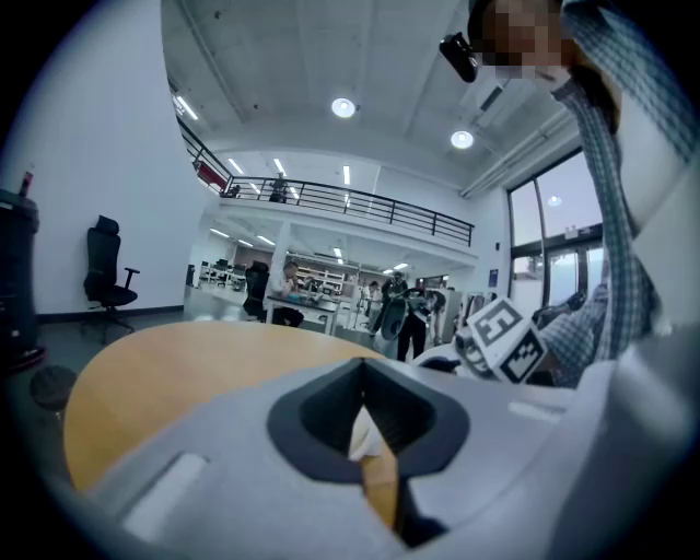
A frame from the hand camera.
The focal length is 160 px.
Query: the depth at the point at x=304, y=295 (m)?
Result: ~1.92m
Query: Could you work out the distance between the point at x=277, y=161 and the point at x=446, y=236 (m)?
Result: ~6.44m
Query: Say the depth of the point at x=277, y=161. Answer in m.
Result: ~5.18m
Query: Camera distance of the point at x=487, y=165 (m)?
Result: ~3.22m
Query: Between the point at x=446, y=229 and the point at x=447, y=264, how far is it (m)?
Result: ~1.25m
